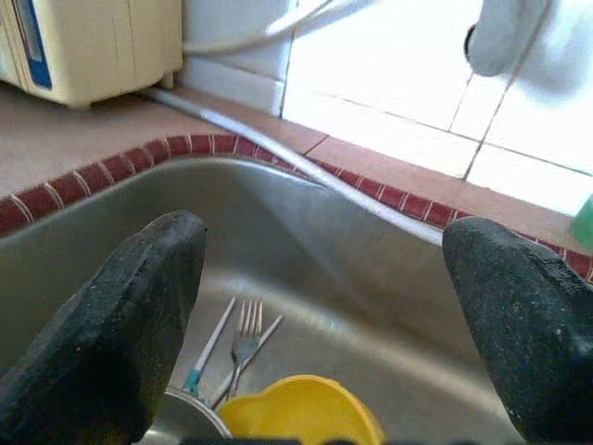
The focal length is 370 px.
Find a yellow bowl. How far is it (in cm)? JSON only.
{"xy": [308, 408], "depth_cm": 25.1}
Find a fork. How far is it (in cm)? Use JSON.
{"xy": [247, 336], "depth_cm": 33.2}
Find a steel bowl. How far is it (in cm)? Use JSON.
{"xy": [183, 419], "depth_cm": 24.6}
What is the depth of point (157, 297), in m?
0.068
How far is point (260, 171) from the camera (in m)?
0.316
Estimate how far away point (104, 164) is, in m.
0.256
